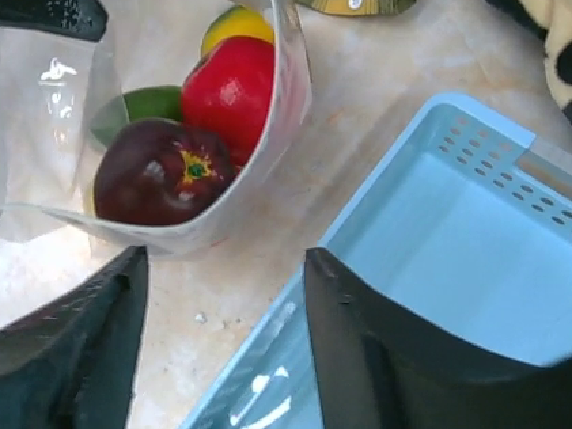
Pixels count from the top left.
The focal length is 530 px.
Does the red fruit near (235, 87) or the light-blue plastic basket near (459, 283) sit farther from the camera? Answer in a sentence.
I think the light-blue plastic basket.
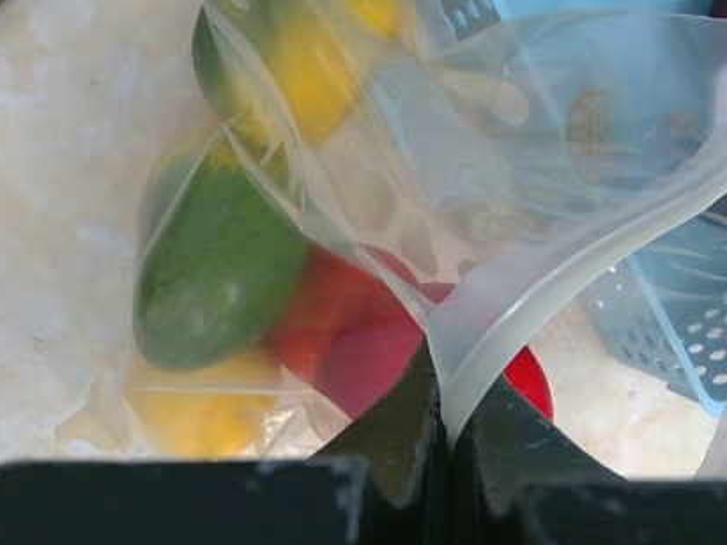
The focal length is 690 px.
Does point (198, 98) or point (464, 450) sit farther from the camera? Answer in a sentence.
I think point (198, 98).
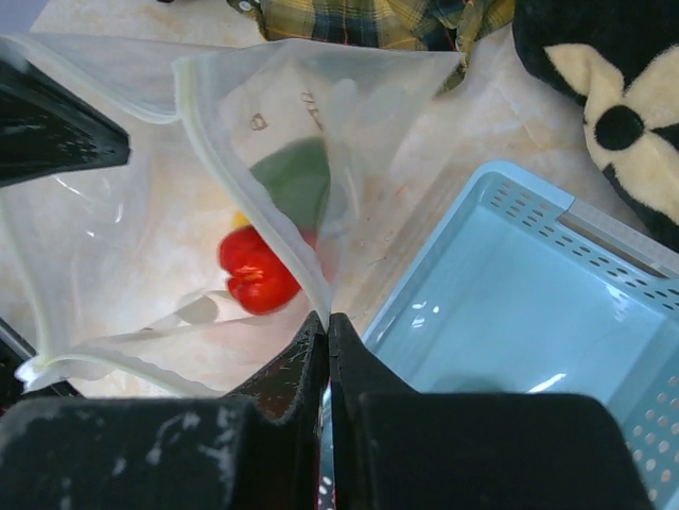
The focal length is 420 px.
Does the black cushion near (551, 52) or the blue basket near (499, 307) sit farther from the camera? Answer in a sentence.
I think the blue basket.
